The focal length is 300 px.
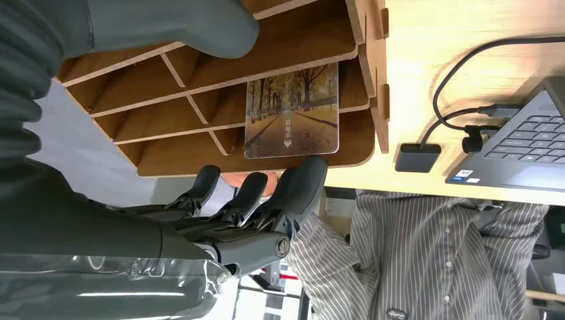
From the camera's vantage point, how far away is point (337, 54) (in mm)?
128

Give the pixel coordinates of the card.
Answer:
[292,119]

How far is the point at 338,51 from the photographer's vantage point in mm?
128
